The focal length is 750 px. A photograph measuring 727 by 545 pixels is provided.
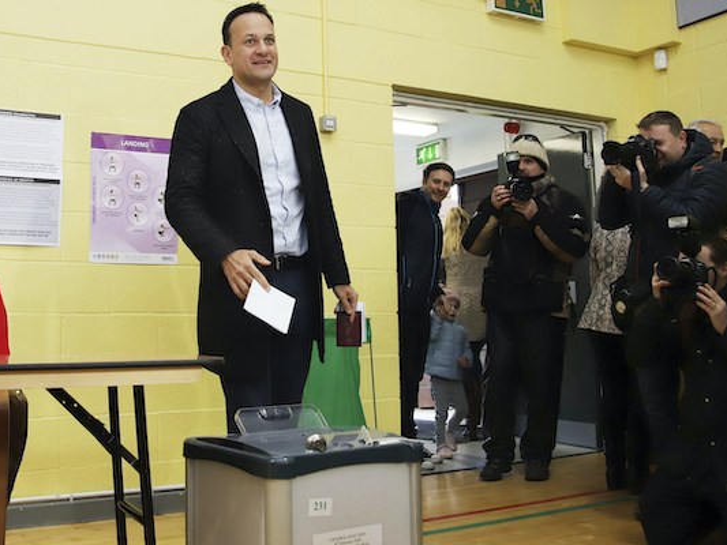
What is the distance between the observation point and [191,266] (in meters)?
2.89

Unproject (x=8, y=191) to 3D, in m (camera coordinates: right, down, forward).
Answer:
(-1.25, -0.29, 2.58)

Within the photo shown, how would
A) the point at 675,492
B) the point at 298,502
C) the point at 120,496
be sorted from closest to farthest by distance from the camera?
the point at 298,502, the point at 120,496, the point at 675,492

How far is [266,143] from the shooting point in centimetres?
185

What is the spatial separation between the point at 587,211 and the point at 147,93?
7.86 feet

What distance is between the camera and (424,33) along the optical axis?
3506 millimetres

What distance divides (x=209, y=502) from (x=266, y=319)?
0.38m

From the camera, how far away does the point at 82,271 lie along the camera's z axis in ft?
8.84

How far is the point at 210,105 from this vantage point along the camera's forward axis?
182cm

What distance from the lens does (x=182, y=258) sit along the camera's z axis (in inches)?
113

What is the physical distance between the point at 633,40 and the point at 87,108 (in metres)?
2.91

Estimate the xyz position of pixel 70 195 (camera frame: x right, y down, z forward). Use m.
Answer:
(-1.07, -0.28, 2.69)

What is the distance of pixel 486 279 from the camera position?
3.52m

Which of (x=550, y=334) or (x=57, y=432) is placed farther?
(x=550, y=334)

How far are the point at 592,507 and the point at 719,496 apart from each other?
787 mm

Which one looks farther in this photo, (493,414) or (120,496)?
(493,414)

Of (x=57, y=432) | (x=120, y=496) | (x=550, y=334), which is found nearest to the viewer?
(x=120, y=496)

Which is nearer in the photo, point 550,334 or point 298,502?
point 298,502

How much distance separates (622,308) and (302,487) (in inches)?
60.3

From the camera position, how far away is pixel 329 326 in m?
2.90

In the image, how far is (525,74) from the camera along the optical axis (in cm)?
380

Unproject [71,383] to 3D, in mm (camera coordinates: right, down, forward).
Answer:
(-531, 202, 1339)

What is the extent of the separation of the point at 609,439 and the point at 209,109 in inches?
87.1
